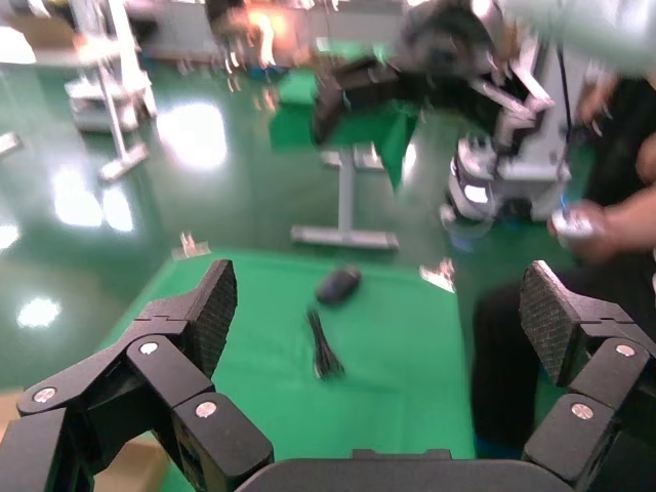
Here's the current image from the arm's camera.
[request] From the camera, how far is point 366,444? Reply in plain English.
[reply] The camera is 570 mm from point 366,444.
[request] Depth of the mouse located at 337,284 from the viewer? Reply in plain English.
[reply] 781 mm.
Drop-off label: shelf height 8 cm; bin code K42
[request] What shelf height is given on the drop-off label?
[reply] 8 cm
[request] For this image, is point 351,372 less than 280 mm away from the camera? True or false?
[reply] False.
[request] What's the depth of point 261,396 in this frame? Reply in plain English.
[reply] It's about 632 mm away.
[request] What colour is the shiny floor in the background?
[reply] Dark green
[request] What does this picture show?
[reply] An open black gripper reaches over a green surface holding a computer mouse and a bundled dark cable, with another robot arm and part of a person in the blurry background.
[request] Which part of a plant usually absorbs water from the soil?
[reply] The roots usually absorb water from the soil.
